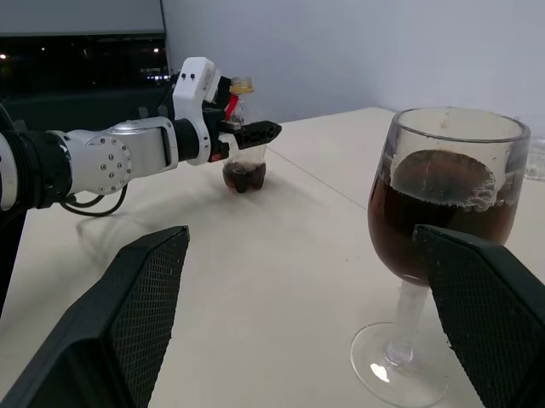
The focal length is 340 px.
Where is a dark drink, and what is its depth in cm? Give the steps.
Location: (243, 178)
Edges: (223, 177), (264, 177)
Apparent span = 264 - 223 = 41 px
Real span ≈ 5.7 cm
Depth = focal length * real span / apparent span = 340 * 5.7 / 41 = 47.3 cm
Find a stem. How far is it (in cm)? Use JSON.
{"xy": [413, 297], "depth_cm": 20.7}
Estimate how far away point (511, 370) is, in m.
0.06
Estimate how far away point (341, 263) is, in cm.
33.9
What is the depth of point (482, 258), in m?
0.07
